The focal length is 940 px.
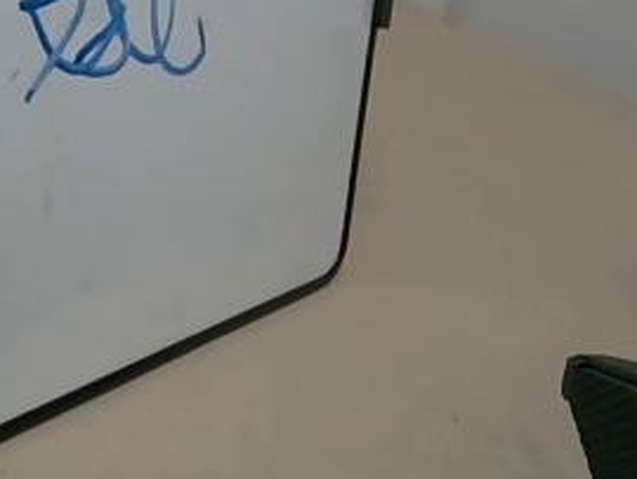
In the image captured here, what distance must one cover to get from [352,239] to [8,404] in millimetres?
177

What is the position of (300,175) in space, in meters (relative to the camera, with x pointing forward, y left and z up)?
(0.280, 0.006, 0.019)

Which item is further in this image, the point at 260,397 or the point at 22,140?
the point at 260,397

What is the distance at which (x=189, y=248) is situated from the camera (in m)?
0.244

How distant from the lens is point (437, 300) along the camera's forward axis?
33.0cm

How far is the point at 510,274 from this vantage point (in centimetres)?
36.6

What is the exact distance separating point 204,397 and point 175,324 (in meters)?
0.021

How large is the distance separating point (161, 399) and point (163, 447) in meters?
0.018

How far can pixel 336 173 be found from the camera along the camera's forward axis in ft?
0.976

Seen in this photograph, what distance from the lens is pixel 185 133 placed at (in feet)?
0.748

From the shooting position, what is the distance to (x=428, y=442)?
0.257 meters

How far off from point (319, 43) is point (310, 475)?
0.391 ft

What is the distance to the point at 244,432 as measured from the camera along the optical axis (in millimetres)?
237

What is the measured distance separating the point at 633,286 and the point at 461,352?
0.117 metres

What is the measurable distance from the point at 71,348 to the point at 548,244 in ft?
0.793

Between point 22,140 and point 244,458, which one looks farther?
point 244,458

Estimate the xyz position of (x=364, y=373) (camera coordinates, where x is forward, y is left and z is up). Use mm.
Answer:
(278, -13, -40)

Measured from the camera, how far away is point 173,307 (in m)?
0.245

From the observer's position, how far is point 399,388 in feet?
0.906

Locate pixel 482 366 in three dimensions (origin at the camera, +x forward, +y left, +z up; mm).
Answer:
(301, -50, -40)
